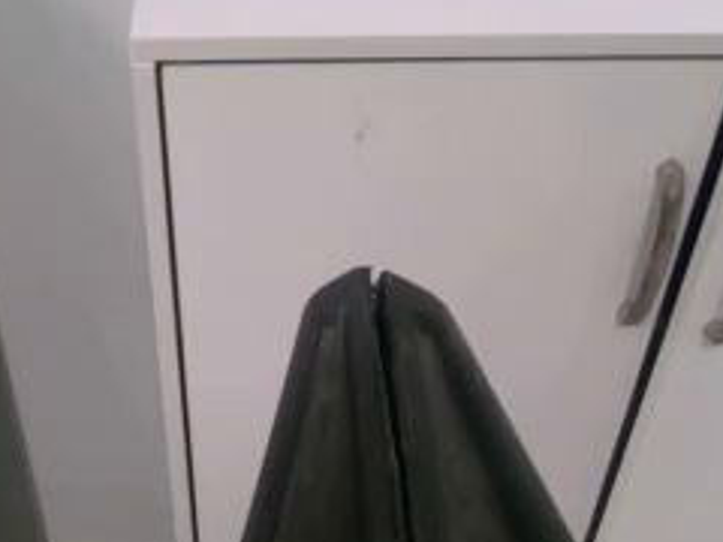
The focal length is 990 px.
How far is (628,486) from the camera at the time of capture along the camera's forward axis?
1.736 feet

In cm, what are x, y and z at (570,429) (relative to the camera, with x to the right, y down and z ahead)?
(10.4, 7.9, 49.3)

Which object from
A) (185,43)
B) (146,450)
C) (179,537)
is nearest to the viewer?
(185,43)

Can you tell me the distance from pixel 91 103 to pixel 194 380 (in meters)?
0.26

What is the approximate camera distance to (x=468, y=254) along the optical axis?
0.42m

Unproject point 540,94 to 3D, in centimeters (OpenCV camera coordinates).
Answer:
(6.7, -6.6, 38.4)

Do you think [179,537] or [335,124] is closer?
[335,124]

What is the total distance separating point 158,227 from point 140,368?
15.18 inches

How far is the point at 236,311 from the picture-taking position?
1.396ft

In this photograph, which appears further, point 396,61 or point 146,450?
point 146,450

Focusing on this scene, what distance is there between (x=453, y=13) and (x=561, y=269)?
0.396 ft

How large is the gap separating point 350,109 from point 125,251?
0.36 metres

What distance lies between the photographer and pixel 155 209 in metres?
0.39

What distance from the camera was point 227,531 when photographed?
516 mm

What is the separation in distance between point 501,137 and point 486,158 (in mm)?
10

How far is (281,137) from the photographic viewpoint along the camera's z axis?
37.8 centimetres

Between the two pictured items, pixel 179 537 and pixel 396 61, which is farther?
pixel 179 537

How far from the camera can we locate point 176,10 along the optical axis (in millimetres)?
372

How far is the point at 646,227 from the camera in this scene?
42.5cm

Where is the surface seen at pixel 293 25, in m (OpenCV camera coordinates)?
(-0.025, -0.089, 0.366)

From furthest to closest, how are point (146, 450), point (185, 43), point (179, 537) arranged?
point (146, 450) > point (179, 537) > point (185, 43)

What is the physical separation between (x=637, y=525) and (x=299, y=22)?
0.34 metres

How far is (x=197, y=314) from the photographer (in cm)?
42.3
